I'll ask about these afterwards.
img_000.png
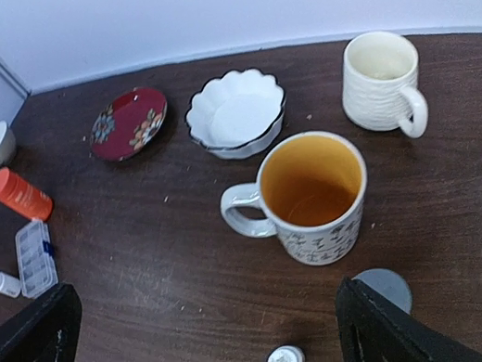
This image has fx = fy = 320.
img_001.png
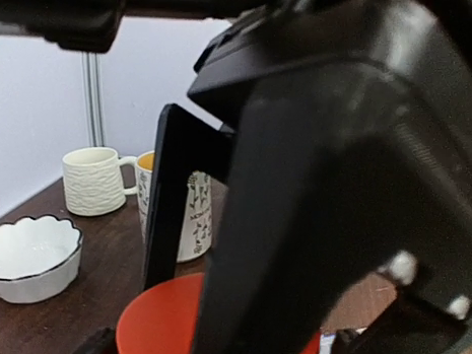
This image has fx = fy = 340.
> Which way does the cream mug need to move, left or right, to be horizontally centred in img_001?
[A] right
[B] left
A
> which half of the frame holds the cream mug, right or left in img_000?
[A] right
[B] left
A
